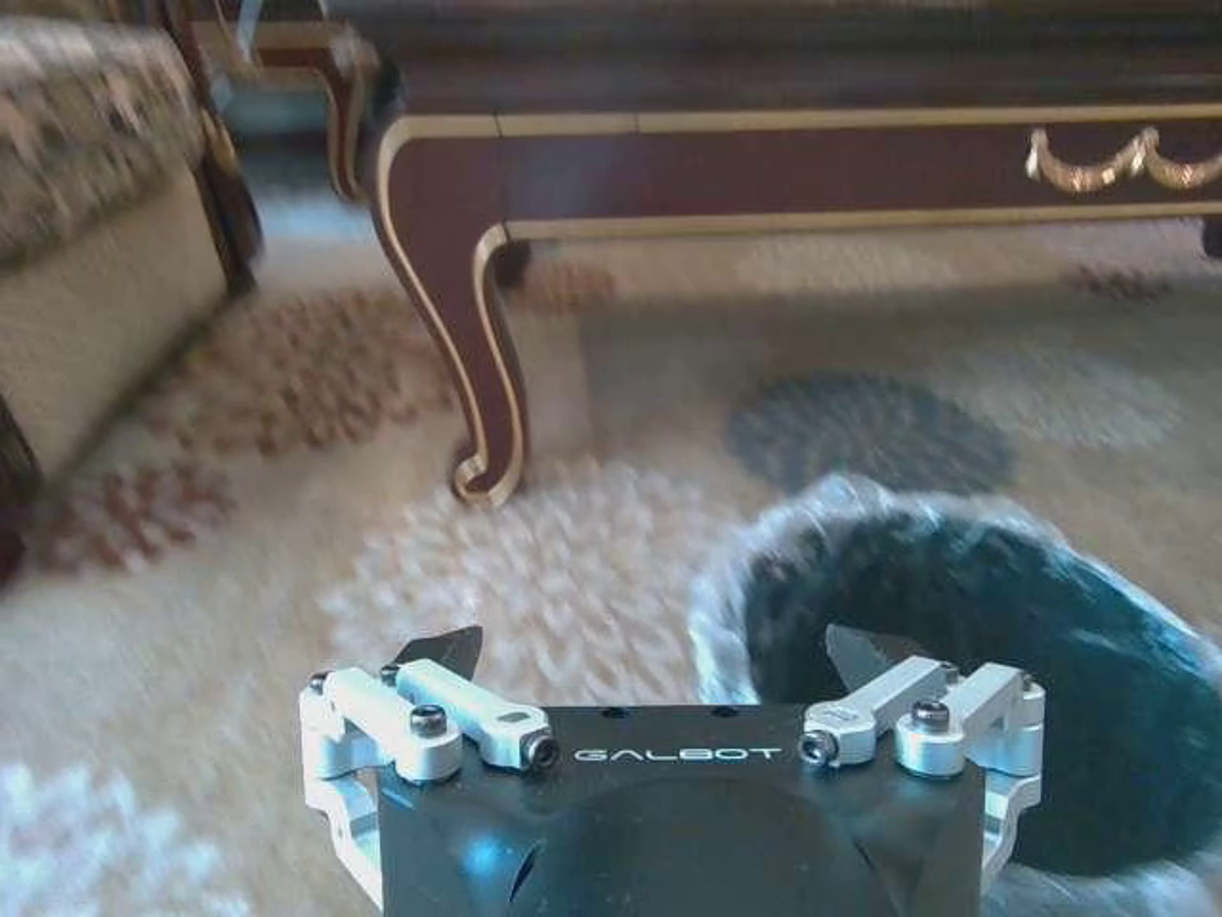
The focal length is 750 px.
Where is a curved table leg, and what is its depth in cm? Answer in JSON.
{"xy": [434, 182], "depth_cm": 67.1}
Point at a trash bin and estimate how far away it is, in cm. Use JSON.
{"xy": [974, 581], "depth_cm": 42.6}
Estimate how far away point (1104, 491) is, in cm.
88.6
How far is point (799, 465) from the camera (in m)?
0.939
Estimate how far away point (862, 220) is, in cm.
73.6
